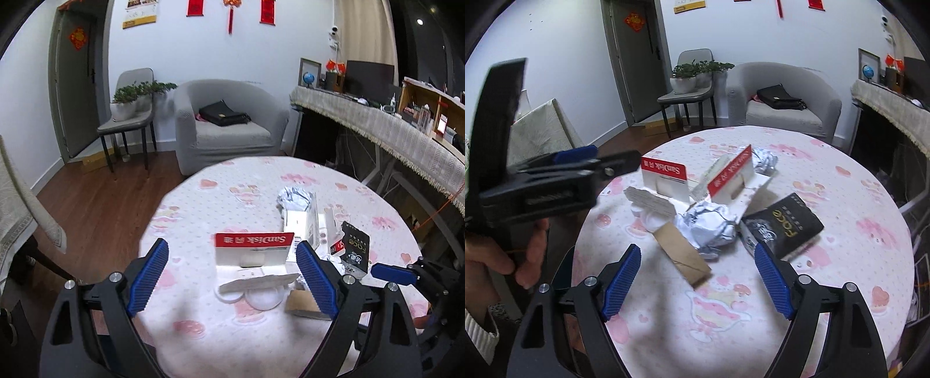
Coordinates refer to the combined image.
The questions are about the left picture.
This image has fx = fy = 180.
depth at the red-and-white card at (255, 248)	166 millimetres
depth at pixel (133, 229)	852 millimetres
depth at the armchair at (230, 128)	1099 millimetres
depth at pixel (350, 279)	66 millimetres
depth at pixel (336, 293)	62 millimetres
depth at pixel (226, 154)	1069 millimetres
